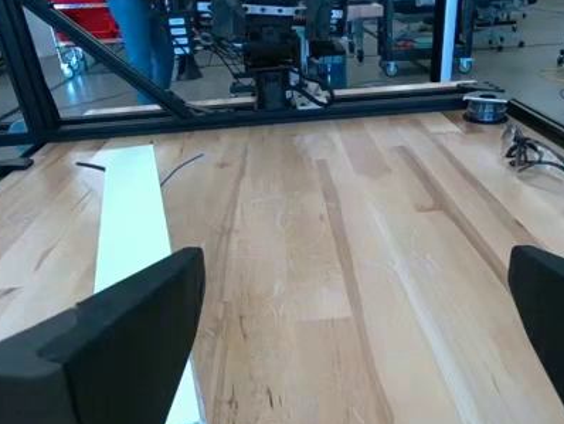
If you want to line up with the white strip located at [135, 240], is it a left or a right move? left
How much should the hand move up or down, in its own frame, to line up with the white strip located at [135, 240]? down: 90 millimeters
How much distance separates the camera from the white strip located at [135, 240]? 332 millimeters
